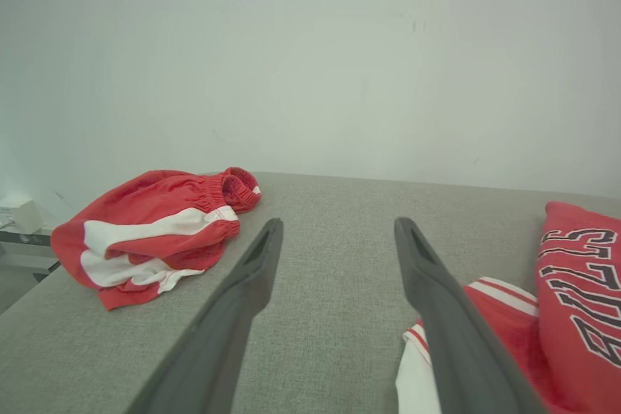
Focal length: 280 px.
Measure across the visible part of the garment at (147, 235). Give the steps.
Actual span ≈ 22.5 cm
Endpoints: (72, 276), (254, 179)
Span in pixels = √((254 − 72)² + (276 − 179)²) = 206 px
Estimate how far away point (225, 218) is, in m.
0.285
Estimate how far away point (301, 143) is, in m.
0.610
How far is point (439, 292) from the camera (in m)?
0.075
